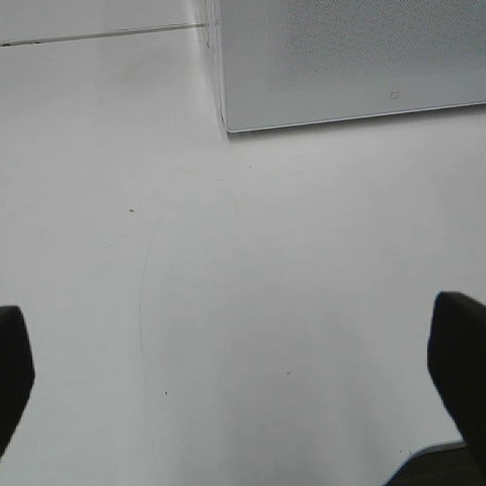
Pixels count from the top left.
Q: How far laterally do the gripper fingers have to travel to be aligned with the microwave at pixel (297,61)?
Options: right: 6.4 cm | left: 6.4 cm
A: right: 6.4 cm
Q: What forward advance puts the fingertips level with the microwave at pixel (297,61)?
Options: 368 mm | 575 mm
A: 368 mm
